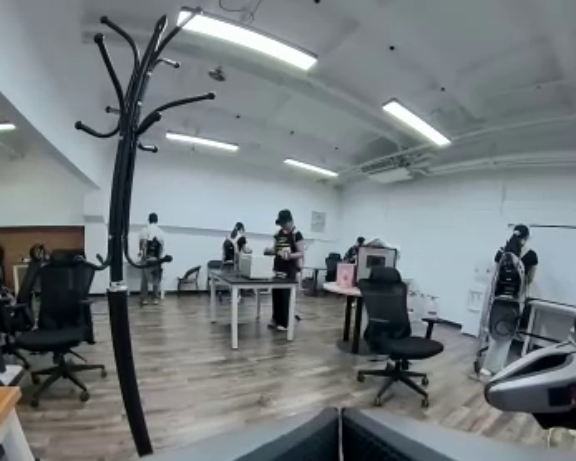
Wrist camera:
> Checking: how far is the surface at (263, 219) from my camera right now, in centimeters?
595.6
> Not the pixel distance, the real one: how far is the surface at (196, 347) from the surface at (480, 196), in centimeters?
467.6
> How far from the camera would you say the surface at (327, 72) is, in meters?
3.249
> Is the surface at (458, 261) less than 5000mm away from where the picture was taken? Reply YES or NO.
YES
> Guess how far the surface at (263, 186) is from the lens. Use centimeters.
597.8
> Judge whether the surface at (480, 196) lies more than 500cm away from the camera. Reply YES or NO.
NO
